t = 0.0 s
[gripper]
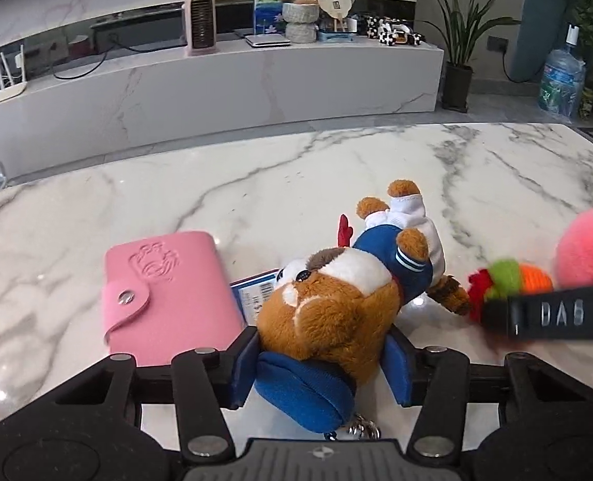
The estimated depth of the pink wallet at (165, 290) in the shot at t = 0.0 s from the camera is 0.21 meters.
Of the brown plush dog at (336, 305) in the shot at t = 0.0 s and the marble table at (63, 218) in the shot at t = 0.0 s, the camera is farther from the marble table.
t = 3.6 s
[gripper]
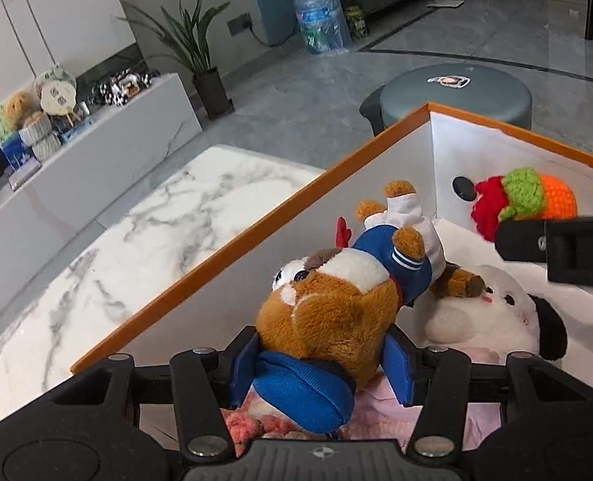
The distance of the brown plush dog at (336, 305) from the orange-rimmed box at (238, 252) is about 0.09 meters.
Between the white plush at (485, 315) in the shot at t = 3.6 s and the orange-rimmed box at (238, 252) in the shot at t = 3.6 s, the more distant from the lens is the orange-rimmed box.
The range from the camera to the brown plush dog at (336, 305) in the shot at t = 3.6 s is 0.13 meters.
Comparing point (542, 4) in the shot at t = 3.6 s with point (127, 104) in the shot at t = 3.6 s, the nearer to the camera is point (127, 104) in the shot at t = 3.6 s.
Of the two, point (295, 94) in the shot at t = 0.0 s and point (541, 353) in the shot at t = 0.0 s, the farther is point (295, 94) in the shot at t = 0.0 s.
